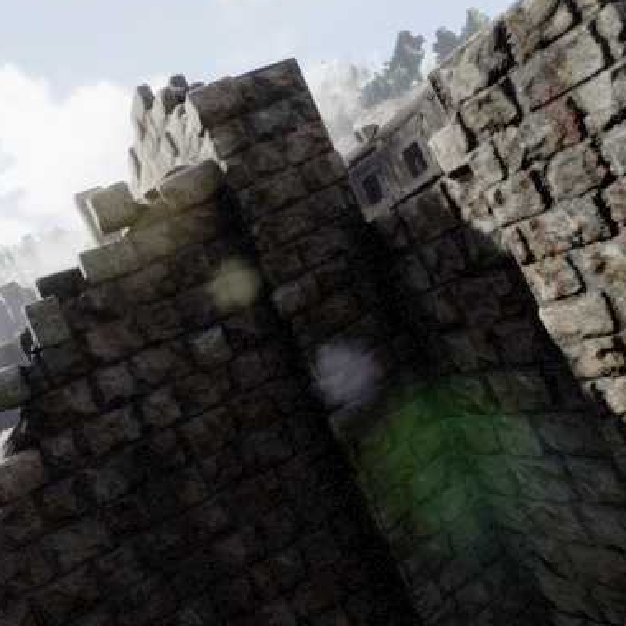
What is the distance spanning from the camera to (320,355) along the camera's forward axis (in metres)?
5.60

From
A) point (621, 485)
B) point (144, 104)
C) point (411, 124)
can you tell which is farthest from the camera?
point (411, 124)

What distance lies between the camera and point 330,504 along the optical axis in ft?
18.9

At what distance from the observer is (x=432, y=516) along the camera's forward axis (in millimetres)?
5854

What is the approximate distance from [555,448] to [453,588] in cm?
204

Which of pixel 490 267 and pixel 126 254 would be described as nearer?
pixel 490 267

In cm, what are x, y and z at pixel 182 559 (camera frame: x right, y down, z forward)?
(-132, 247, 517)

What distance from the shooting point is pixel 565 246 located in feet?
12.9

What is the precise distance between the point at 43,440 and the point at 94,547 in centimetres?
114

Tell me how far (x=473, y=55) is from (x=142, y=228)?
3.43 metres

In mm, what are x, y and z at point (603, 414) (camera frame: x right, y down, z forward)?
(2230, 784, 4197)

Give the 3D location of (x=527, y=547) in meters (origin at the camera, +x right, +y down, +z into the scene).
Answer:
(2.33, 2.56, 5.85)

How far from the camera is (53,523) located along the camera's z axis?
4.81 metres

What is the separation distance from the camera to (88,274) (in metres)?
5.15

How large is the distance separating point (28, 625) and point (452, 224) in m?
5.37

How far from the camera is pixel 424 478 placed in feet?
19.3

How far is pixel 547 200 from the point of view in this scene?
390 cm

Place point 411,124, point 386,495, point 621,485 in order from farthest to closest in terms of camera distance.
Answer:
point 411,124 > point 386,495 > point 621,485

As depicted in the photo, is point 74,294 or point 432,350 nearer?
point 74,294

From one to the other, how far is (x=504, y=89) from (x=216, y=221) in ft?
10.1

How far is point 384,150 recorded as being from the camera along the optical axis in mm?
17465

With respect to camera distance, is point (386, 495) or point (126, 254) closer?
point (126, 254)

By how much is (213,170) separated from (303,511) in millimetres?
3798
